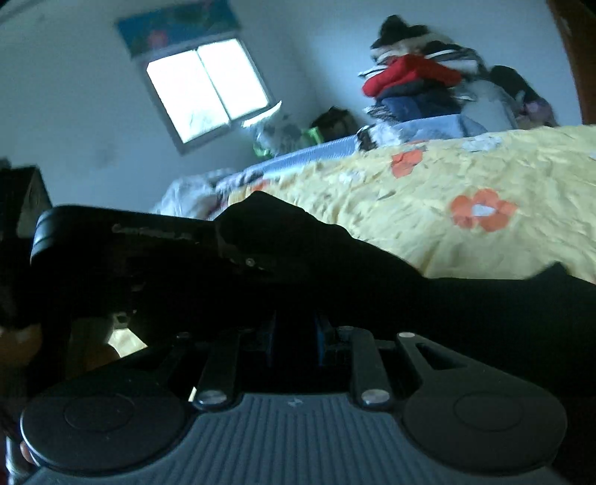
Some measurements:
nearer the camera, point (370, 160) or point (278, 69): Point (370, 160)
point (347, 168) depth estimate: 702 mm
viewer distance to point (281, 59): 2521 mm
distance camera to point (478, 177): 362 mm
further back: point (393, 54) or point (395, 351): Point (393, 54)
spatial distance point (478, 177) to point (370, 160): 349 mm
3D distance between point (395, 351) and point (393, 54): 2194 mm
